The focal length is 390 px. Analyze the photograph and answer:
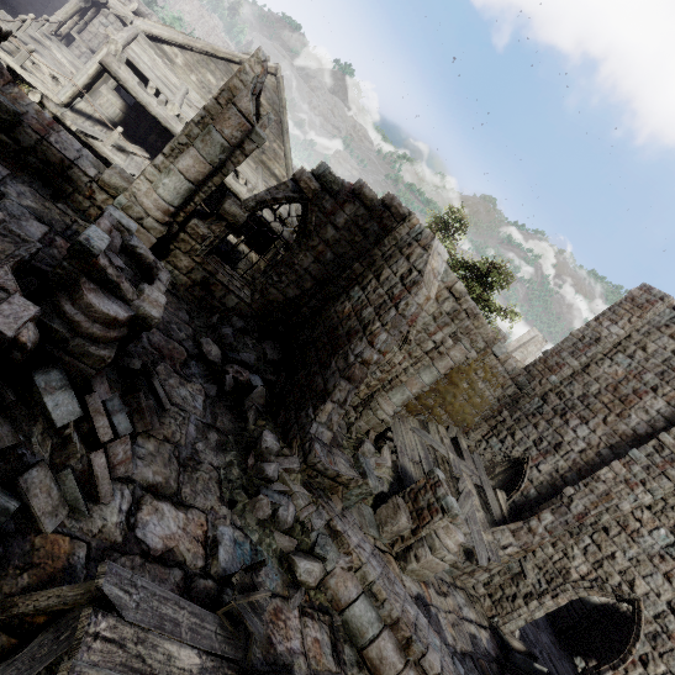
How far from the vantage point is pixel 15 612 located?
11.4 ft

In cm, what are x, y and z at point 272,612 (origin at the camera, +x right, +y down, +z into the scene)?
(-102, 421, 614)

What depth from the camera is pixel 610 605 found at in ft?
61.4

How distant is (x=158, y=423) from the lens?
6465 mm

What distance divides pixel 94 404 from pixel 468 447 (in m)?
15.6

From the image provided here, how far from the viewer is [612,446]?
46.1ft

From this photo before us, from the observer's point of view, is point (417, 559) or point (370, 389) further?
point (370, 389)

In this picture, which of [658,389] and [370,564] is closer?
[370,564]

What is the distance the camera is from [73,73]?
14.6 meters

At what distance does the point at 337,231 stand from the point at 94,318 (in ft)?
23.8

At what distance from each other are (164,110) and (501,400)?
16.8 metres

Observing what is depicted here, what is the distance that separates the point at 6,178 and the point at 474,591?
1738cm

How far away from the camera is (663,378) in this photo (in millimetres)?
14261

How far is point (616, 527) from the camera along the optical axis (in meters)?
12.8

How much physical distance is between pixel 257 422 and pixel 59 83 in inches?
546

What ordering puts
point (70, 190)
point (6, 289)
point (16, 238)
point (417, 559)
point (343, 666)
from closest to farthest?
1. point (6, 289)
2. point (16, 238)
3. point (343, 666)
4. point (70, 190)
5. point (417, 559)

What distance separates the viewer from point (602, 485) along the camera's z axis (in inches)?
522

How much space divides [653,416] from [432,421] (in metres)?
7.29

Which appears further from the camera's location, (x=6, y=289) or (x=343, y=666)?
(x=343, y=666)

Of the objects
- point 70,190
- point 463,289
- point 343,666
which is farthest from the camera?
point 463,289

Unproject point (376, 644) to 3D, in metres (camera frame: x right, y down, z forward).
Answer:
(0.66, 5.28, 6.98)

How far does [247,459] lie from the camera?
7.64 m

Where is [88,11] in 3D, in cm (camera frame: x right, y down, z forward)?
(-1147, -1497, 1729)
